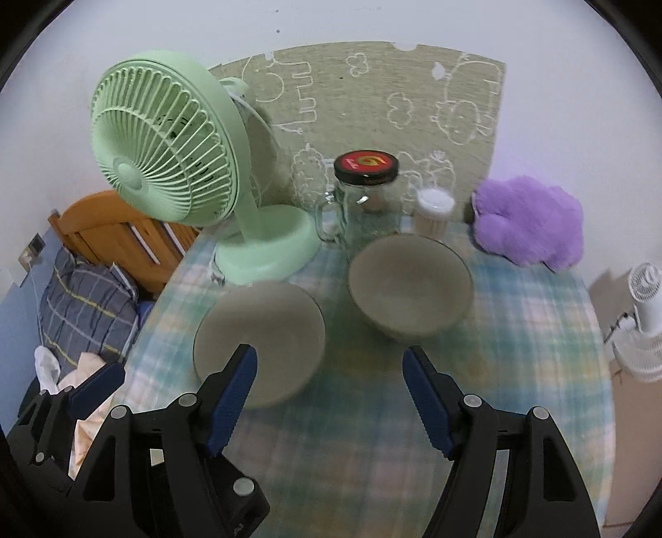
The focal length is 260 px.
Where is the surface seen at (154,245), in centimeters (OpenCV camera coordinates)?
(-48.3, -10.4, 58.1)

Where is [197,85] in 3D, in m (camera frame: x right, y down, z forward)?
(-0.091, -0.138, 0.119)

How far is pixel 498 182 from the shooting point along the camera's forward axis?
29.9cm

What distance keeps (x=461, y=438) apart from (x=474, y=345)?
0.758 ft

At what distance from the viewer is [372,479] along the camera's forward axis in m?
0.183

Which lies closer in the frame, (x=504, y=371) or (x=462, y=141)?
(x=504, y=371)

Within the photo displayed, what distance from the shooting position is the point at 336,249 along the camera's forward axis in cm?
37.3

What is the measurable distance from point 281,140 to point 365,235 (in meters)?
0.214

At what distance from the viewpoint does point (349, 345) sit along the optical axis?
27.6 centimetres

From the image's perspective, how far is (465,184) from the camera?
344 mm

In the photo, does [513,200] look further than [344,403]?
Yes

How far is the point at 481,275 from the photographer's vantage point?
12.33 inches

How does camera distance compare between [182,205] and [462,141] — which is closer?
[182,205]

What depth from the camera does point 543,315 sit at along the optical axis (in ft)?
0.842

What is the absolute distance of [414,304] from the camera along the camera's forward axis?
25.9cm

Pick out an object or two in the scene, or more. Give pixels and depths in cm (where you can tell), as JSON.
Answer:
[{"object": "green fan", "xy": [166, 153], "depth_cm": 14.7}, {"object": "glass jar", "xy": [364, 198]}]

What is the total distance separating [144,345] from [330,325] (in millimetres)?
276

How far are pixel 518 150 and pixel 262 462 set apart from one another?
0.522 meters
